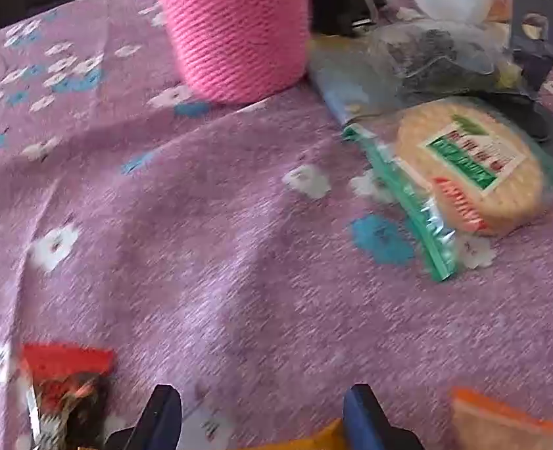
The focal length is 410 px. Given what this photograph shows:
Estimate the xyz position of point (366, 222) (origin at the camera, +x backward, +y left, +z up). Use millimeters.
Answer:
(-162, -37, 1)

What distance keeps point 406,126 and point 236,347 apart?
127mm

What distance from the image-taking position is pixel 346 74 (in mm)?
225

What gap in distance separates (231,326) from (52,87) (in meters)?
0.258

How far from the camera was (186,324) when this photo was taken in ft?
0.449

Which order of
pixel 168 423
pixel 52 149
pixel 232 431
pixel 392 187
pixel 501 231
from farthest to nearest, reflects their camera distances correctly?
pixel 52 149
pixel 392 187
pixel 501 231
pixel 232 431
pixel 168 423

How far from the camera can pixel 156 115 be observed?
21.2 centimetres

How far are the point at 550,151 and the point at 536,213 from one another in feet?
0.232

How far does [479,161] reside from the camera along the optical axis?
16.7cm

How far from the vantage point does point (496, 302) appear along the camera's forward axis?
0.454ft

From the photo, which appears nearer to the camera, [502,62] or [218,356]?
[218,356]

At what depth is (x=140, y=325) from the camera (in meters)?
0.138

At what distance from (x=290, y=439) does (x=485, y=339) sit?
0.259 feet

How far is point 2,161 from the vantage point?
189mm

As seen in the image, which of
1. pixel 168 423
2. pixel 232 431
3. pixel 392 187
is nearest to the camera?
pixel 168 423

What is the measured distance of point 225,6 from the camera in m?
0.174

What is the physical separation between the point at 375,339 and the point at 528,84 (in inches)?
7.51

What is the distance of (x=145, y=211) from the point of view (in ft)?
0.545

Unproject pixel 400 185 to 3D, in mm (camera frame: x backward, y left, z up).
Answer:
(-170, -54, 18)

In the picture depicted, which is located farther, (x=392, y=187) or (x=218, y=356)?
(x=392, y=187)

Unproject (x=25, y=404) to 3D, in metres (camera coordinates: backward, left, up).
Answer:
(-0.121, 0.096, -0.065)

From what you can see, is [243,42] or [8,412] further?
[243,42]

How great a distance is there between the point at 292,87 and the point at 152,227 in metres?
0.119
